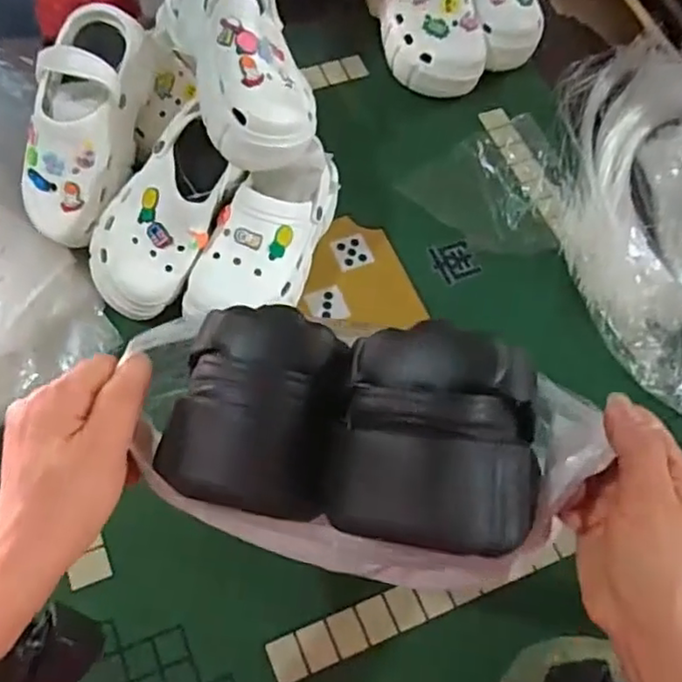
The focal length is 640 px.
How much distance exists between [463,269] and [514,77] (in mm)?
334

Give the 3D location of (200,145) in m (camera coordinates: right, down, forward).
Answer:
(-0.147, -0.203, 0.667)

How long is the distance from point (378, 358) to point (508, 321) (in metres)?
0.512

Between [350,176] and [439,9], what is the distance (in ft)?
0.859

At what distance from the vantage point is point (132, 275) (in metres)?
0.646

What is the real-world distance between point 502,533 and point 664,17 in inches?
41.07

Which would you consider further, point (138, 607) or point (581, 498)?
point (138, 607)

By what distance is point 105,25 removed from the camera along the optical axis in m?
0.668

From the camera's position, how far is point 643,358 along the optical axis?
77.0cm

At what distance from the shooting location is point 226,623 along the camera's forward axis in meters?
0.583

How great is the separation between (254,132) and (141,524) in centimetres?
38.6

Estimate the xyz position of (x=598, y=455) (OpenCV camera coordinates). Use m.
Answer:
(0.120, 0.054, 0.305)

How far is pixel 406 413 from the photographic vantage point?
0.934 ft

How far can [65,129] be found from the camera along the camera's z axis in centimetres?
63.6

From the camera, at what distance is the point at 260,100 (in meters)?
0.591

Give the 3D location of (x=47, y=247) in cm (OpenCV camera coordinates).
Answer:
(-33.1, -10.5, 70.6)

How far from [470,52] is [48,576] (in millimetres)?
826

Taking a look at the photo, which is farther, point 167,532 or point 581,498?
point 167,532

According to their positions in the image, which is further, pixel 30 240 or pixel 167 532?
pixel 30 240

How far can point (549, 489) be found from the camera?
0.319m

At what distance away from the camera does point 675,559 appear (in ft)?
0.939

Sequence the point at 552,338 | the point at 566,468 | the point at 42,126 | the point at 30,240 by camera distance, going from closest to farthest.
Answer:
the point at 566,468 → the point at 42,126 → the point at 30,240 → the point at 552,338

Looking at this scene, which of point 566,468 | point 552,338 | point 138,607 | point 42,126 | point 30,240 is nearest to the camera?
point 566,468
